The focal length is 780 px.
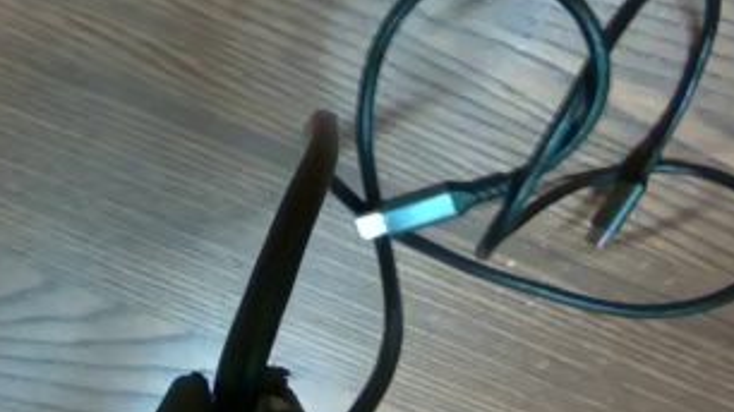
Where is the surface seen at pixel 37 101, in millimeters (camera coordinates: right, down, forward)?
(-131, -41, 292)

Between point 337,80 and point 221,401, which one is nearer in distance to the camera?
point 221,401

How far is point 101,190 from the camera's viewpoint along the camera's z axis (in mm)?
306

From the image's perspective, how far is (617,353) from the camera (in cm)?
34.8

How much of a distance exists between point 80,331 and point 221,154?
0.331 ft

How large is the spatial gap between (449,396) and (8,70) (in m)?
0.228

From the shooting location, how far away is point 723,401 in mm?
359

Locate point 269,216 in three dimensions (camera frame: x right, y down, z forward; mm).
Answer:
(-40, 4, 316)

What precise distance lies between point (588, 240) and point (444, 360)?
0.077 meters

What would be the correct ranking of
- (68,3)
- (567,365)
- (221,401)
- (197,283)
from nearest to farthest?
(221,401), (68,3), (197,283), (567,365)

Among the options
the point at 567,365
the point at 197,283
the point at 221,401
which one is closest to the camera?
the point at 221,401

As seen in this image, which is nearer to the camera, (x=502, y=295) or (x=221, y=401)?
(x=221, y=401)

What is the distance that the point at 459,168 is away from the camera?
1.038 ft

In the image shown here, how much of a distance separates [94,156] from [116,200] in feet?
0.065

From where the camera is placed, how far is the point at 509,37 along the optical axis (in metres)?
0.302

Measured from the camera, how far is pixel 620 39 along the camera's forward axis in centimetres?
30.6

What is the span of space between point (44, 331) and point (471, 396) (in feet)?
0.606

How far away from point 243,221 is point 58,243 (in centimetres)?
7.8

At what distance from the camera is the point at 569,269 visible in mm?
334

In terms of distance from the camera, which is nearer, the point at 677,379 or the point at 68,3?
the point at 68,3

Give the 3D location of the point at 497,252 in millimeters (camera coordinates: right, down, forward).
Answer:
(51, 18, 329)

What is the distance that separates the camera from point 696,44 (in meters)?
0.310

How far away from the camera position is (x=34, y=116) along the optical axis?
0.294m
